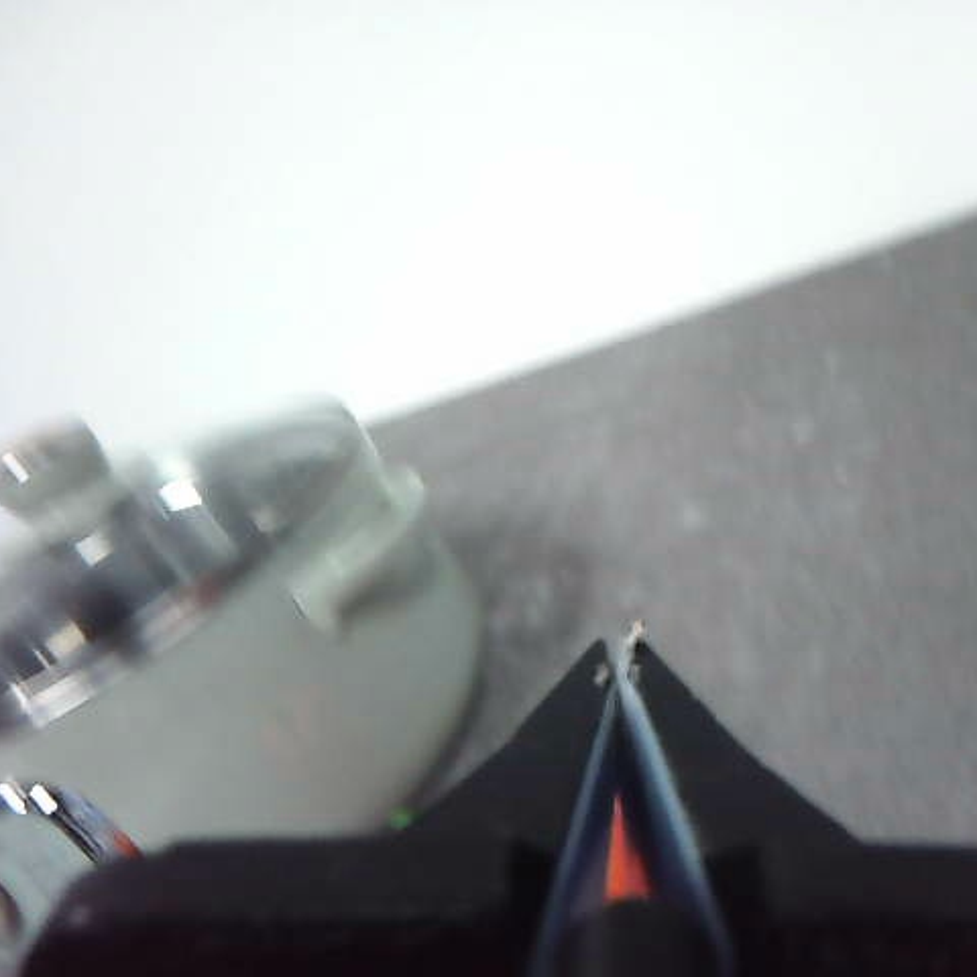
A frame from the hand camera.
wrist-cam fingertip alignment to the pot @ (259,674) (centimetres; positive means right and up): -13, -11
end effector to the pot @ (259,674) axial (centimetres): 17
